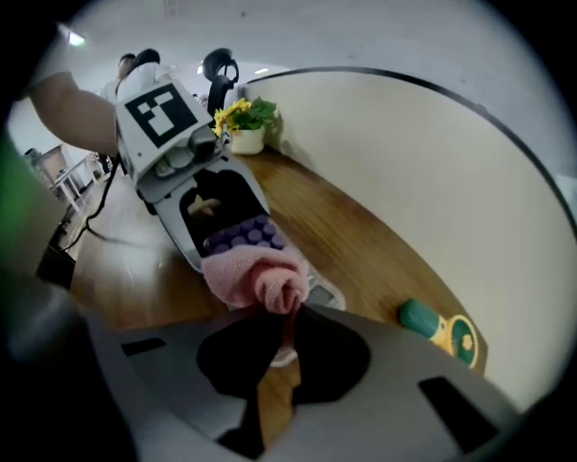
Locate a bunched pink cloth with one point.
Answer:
(258,275)

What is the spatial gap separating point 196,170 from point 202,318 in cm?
15.3

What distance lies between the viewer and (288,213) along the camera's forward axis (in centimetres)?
22.9

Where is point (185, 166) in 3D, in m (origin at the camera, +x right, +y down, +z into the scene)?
(-0.103, -0.065, 0.106)

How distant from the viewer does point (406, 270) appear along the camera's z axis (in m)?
0.18

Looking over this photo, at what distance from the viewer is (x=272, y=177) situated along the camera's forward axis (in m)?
0.31

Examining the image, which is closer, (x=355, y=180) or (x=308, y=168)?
(x=355, y=180)

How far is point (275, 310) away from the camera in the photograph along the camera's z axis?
0.294 ft

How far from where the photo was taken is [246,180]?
17.0cm

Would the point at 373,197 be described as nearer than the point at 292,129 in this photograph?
Yes

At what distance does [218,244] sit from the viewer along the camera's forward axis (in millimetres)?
140

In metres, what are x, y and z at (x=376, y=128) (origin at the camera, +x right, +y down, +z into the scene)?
(0.163, -0.197, 0.193)

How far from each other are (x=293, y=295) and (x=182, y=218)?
0.12 m

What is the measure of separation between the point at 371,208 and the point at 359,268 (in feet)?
0.53

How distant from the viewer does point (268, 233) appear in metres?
0.15

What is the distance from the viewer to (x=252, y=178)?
0.18 meters

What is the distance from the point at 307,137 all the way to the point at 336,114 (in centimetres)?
10.7

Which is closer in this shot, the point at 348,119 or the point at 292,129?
the point at 348,119
